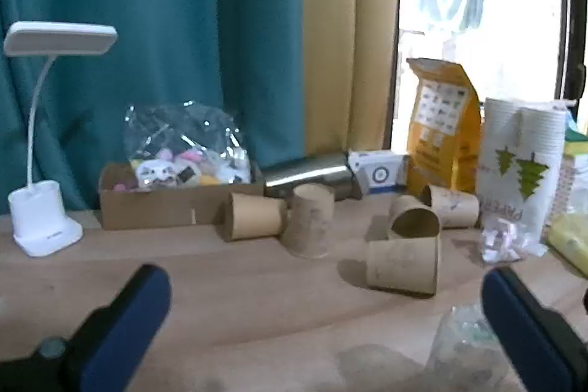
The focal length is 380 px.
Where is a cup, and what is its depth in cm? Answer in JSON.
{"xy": [402, 264], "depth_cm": 42.2}
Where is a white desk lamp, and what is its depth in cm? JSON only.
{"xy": [41, 226], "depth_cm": 43.4}
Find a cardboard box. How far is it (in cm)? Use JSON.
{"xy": [198, 203], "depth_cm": 54.9}
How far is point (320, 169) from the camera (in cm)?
64.5
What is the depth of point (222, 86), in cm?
65.2
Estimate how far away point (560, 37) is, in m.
1.149
